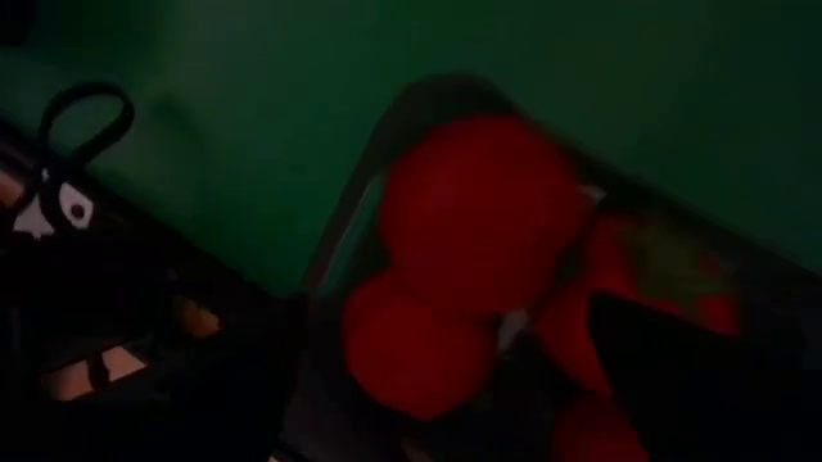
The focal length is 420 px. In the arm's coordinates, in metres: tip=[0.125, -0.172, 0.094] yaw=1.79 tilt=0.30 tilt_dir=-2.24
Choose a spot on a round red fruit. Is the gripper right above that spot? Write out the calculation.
Round red fruit: pixel (482, 212)
Where the gripper would land: (474, 248)
Offset right in the picture ≈ 0.006 m
Offset up in the picture ≈ 0.022 m
Picture right, in the arm's axes = (cos(yaw), sin(yaw)) = (cos(1.79), sin(1.79)) = (-0.217, 0.976)
Picture up, in the arm's axes = (-sin(yaw), cos(yaw)) = (-0.976, -0.217)
Move = offset right × picture right + offset up × picture up = 0.006 × (-0.217, 0.976) + 0.022 × (-0.976, -0.217) = (-0.023, 0.001) m
Goal = tip + move = (0.125, -0.172) + (-0.023, 0.001) = (0.102, -0.171) m
Distance to move = √((-0.023)² + 0.001²) = 0.023 m
Lined up (within 0.02 m)? 0.023 ≥ 0.02, so no
